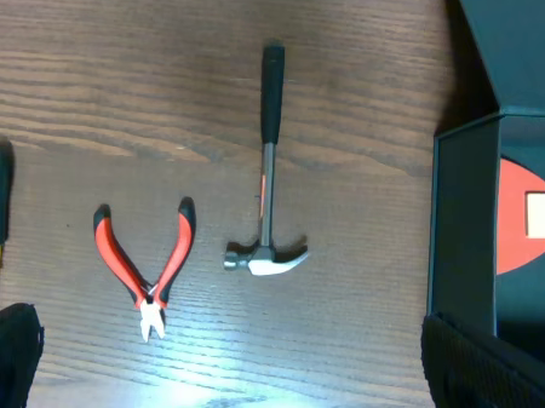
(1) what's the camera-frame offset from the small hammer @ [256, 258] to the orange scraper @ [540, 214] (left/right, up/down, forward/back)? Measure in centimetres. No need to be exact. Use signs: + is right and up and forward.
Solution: +21, +3, -1
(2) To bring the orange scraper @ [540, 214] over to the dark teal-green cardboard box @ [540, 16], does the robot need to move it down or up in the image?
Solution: up
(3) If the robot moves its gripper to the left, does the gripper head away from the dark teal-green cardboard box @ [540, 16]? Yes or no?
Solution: Yes
